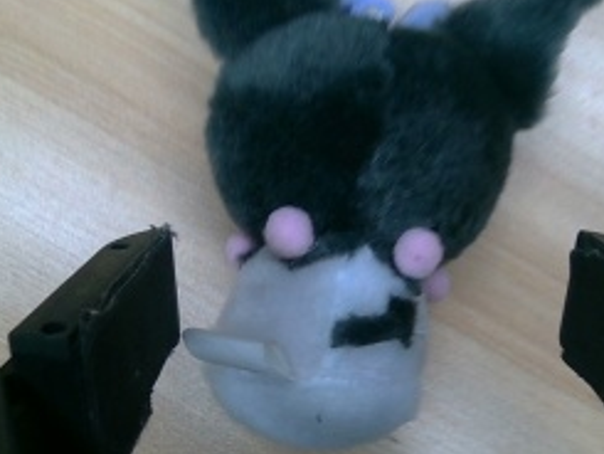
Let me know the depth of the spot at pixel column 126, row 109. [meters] 0.157
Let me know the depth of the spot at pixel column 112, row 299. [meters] 0.075
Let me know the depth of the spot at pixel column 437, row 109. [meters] 0.109
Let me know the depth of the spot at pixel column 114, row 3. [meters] 0.156
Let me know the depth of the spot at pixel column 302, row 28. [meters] 0.114
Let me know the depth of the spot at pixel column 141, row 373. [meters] 0.084
